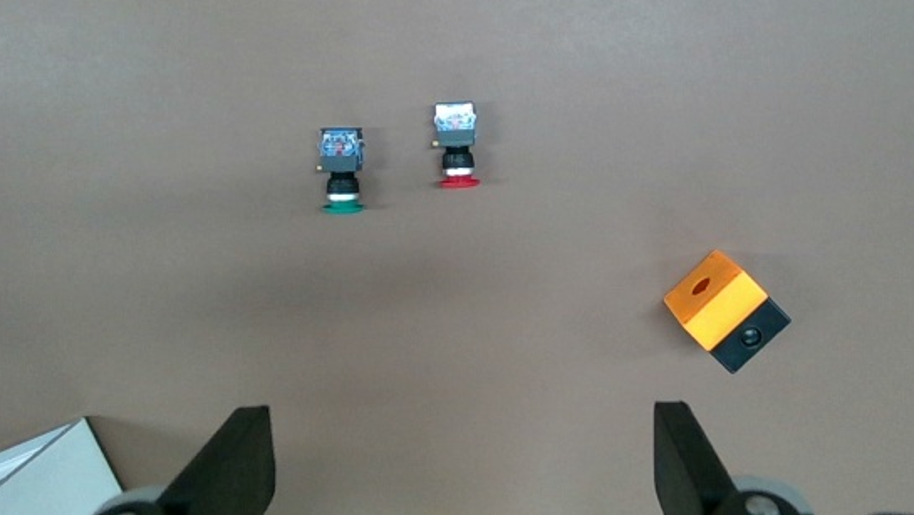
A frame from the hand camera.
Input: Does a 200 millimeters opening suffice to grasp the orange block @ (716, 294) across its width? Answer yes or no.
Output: Yes
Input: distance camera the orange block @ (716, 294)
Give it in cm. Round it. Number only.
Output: 56
